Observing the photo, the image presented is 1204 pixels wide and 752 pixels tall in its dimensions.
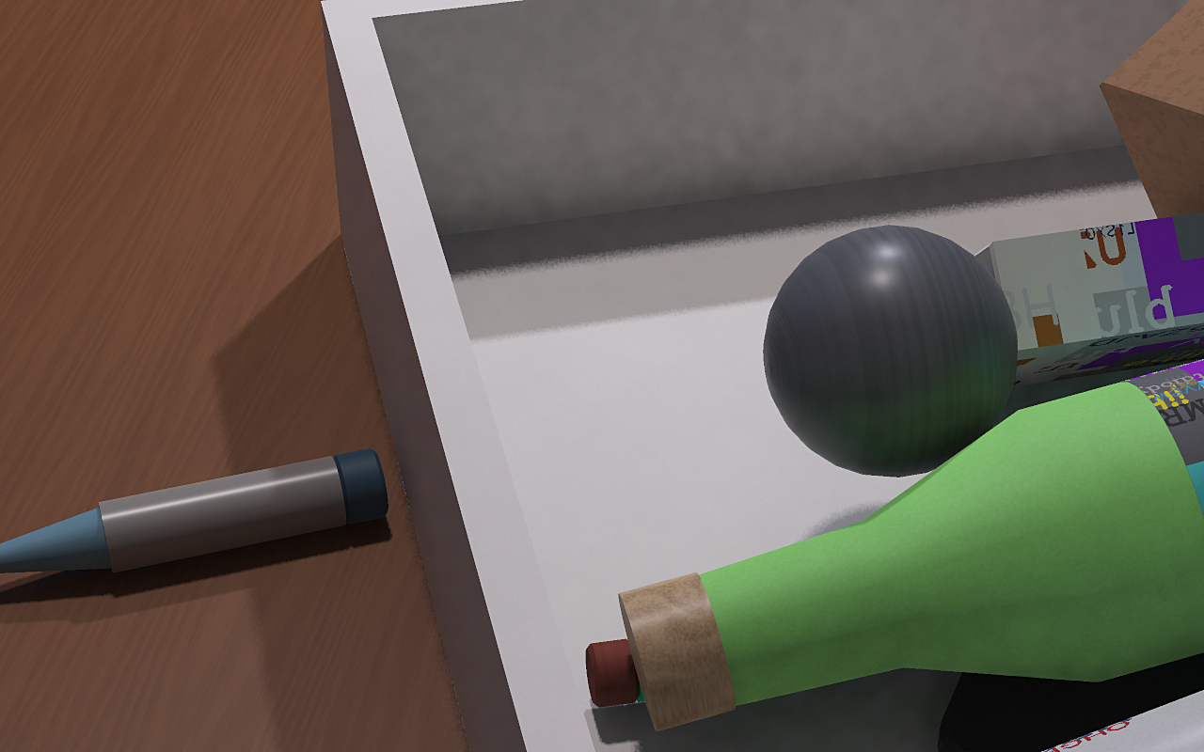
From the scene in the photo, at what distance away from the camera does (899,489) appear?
0.581 meters

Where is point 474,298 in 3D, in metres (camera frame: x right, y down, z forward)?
(-0.035, -0.021, 0.642)

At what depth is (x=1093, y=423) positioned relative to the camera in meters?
0.487

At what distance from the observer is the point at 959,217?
672mm

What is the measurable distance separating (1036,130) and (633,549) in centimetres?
20.7

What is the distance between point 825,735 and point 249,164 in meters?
0.277

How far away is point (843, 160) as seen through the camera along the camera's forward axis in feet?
2.235

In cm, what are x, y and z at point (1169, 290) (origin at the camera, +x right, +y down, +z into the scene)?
(13.1, -2.0, 54.6)

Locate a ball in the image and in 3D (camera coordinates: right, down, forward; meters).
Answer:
(890,351), at (0.061, -0.005, 0.505)

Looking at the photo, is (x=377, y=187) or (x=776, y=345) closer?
(x=776, y=345)

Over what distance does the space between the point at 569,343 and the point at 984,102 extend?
14.7 centimetres

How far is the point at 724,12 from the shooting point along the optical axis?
0.641m

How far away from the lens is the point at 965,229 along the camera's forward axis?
0.667 m

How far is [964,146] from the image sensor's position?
68.8cm

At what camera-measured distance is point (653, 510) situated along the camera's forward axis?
57.5 centimetres

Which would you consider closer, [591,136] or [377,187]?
[377,187]

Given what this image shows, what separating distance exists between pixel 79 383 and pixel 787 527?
0.191 m

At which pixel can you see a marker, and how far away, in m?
[207, 517], 0.557 m

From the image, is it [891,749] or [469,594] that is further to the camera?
[891,749]
